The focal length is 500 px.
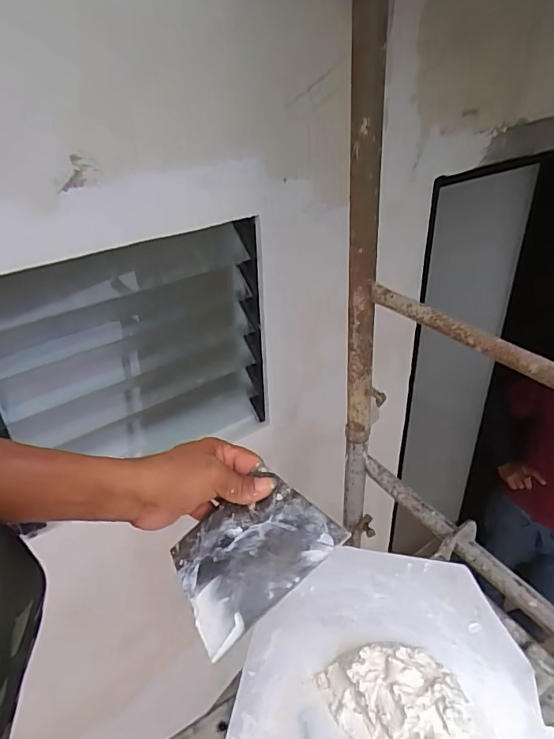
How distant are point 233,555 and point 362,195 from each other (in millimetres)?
512

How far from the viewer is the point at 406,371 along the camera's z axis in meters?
1.795

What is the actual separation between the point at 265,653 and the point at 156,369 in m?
0.675

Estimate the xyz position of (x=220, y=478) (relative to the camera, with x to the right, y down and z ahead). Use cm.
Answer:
(-4.6, 8.8, 40.8)

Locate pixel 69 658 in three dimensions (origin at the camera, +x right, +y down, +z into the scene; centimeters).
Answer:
(-57.3, 80.0, 139.1)

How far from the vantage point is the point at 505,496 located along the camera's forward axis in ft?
7.041

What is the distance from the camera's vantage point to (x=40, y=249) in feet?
2.731

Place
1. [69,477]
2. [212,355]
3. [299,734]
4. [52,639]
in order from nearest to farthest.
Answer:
[69,477] < [299,734] < [212,355] < [52,639]

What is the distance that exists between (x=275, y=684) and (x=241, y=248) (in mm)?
800

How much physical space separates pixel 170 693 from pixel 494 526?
1.438 m

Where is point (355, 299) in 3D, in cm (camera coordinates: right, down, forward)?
(12.2, -10.9, 78.3)

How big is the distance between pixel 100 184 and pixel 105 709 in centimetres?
141.4

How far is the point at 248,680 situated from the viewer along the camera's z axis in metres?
0.623

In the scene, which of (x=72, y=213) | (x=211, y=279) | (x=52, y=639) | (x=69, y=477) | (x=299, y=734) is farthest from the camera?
(x=52, y=639)

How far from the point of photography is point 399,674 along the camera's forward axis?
57.2 centimetres

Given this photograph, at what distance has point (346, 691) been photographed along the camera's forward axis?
59.2 cm

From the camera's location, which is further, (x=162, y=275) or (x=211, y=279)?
(x=211, y=279)

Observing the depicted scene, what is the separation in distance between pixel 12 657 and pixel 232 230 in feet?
2.824

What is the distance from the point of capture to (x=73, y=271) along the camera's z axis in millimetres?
892

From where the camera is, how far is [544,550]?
2.051m

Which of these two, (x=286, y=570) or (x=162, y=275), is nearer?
(x=286, y=570)

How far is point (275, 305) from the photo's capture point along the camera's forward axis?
4.421ft

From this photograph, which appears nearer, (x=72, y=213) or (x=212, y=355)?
(x=72, y=213)
